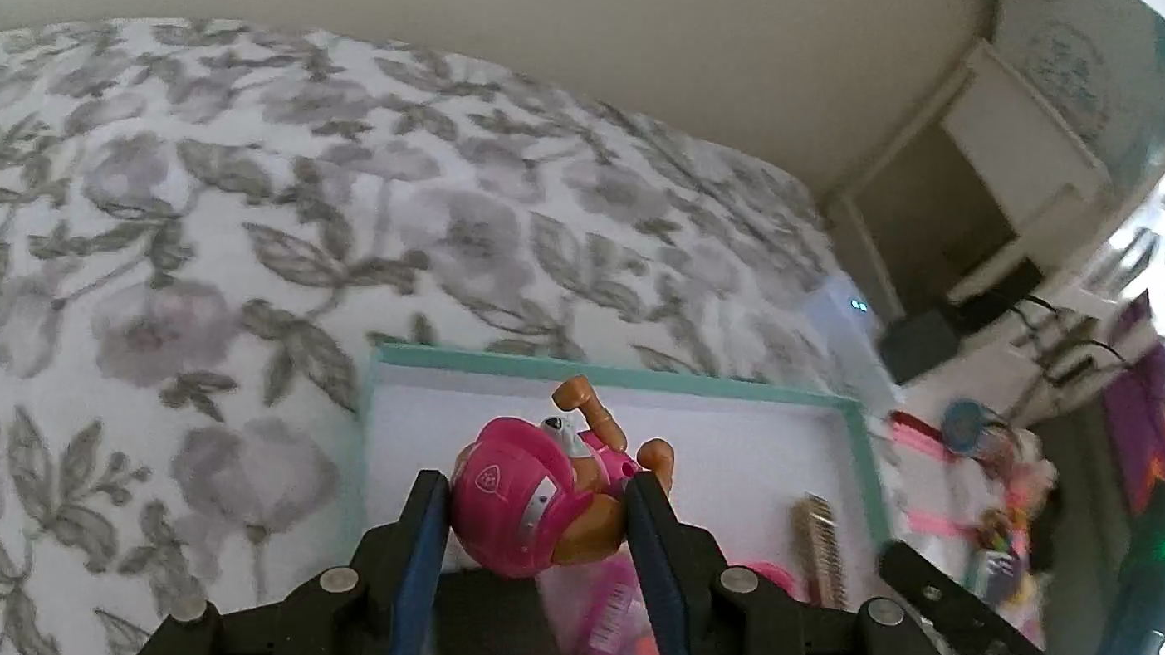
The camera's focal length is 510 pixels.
[request] Estimate the distance from the camera to the floral bedspread near <149, 250>. Reply in plain English.
[reply] Along the camera's viewing axis, the floral bedspread near <149, 250> is 0.193 metres out.
[request] How wide is the pink helmet near <514, 482> where the fingers would close on it? Reply in plain English.
[reply] The real width of the pink helmet near <514, 482> is roughly 0.026 metres.
[request] Looking at this photo, what's the depth of the pink helmet near <514, 482>? Reply in plain English.
[reply] The distance from the camera to the pink helmet near <514, 482> is 0.099 metres.
